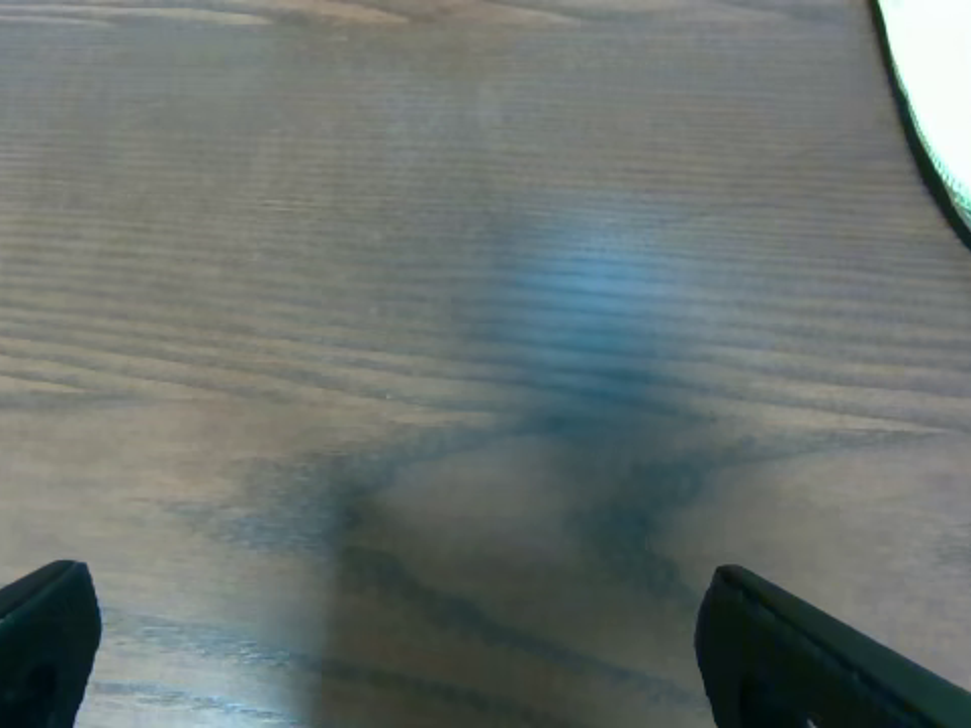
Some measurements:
If you want to line up with the fuzzy green cloth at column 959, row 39, is it a left or a right move? Answer in JSON.
Answer: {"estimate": "right"}
Which direction along the image's vertical axis must the gripper shift to point at the fuzzy green cloth? Answer in JSON.
Answer: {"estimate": "up"}
how far till the fingertips are even with the fuzzy green cloth
Answer in cm. Roughly is fine. Answer in JSON.
Answer: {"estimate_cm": 22}
